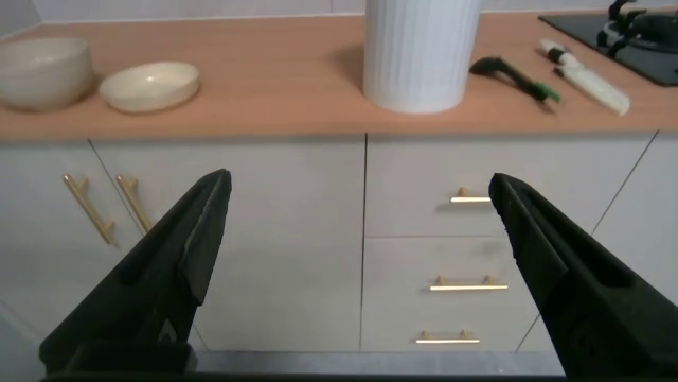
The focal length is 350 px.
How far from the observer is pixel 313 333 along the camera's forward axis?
85.2 cm

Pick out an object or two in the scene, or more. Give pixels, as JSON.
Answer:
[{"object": "drawers", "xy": [509, 169]}]

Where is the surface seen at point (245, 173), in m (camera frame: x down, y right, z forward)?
(-0.026, -0.137, 0.499)

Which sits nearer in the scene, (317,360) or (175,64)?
(175,64)

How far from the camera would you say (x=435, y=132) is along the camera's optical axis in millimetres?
434

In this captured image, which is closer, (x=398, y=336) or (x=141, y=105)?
(x=141, y=105)

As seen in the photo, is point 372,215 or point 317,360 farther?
point 317,360

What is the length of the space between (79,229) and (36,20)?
59.0cm

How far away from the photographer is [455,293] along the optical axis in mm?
710

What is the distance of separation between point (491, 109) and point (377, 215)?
0.225 meters

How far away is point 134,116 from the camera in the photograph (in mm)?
458

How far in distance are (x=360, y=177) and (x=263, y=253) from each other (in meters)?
0.250

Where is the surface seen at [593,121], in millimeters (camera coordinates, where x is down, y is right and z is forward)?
(-89, 321, 438)

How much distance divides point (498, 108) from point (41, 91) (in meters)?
0.594

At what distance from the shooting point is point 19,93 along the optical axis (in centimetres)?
43.3

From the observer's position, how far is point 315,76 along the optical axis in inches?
21.20

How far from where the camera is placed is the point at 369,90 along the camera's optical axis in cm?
46.5

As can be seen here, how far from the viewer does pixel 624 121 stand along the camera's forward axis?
1.436 feet
